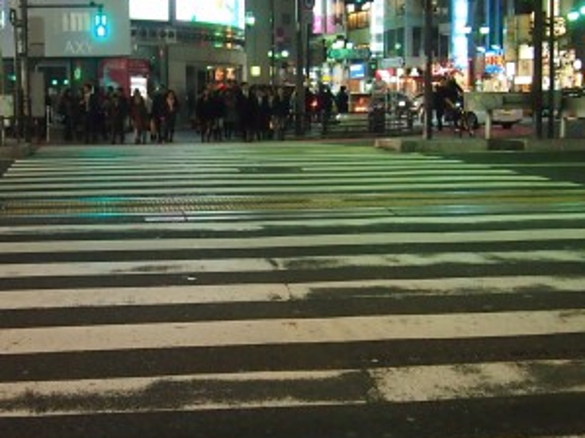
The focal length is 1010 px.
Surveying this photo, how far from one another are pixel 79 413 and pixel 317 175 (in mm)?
13141

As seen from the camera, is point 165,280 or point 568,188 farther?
point 568,188

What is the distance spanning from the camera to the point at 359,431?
16.1 ft

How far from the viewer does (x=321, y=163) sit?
68.3 ft

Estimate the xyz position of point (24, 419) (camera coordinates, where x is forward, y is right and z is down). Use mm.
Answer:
(4942, -1335, 1001)

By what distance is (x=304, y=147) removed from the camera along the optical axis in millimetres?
26870

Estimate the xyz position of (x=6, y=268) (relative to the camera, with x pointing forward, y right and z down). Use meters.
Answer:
(8.70, -2.50, 0.44)

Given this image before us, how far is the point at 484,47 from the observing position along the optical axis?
80195 millimetres

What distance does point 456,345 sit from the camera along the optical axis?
6426 millimetres

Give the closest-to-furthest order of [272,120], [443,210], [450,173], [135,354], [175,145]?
[135,354]
[443,210]
[450,173]
[175,145]
[272,120]

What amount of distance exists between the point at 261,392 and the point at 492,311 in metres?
2.44

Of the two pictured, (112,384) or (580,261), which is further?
(580,261)

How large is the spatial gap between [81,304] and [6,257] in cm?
220

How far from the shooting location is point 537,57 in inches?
1036

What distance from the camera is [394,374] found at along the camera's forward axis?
579 cm

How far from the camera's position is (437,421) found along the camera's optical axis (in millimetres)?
5052

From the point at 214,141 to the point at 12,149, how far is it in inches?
308

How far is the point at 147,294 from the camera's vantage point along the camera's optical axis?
7.72m

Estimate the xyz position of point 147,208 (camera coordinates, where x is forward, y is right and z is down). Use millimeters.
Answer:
(13076, -1885, -141)

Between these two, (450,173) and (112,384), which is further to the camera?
(450,173)

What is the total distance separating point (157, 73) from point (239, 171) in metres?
36.7

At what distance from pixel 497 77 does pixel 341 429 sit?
7360cm

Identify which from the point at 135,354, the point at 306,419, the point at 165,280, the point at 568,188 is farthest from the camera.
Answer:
the point at 568,188
